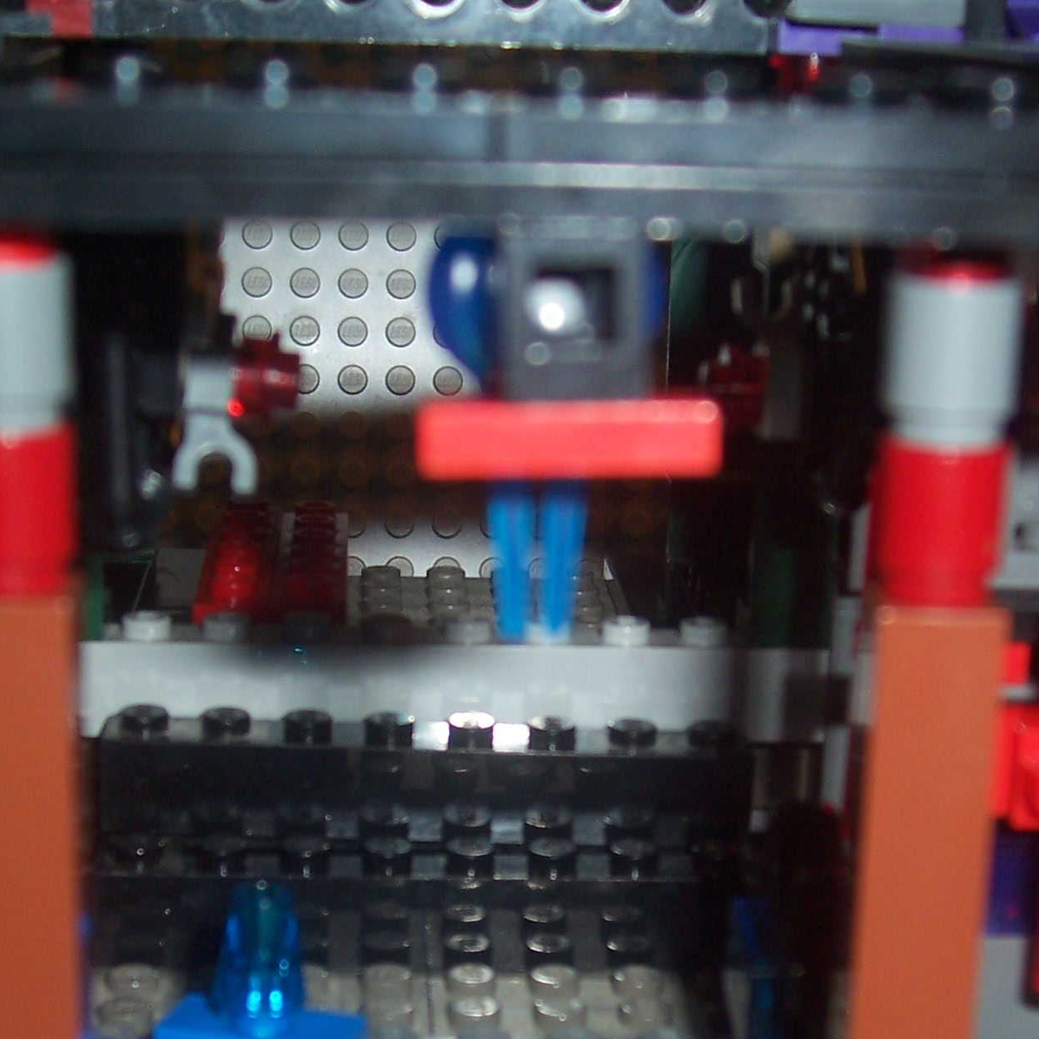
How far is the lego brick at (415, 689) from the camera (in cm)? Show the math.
Endpoints: (79, 684), (826, 694)
Real size ~ 7.6 cm
Size in pixels = sqrt((826 - 79)**2 + (694 - 684)**2) = 747 px
Focal length ~ 2580 px
Distance from the camera = focal length * real size / size in pixels = 2580 * 7.6 / 747 = 26.2 cm
